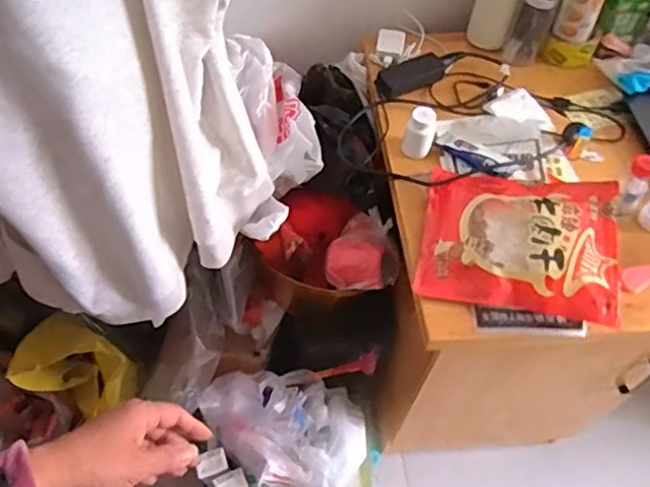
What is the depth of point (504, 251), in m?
0.772
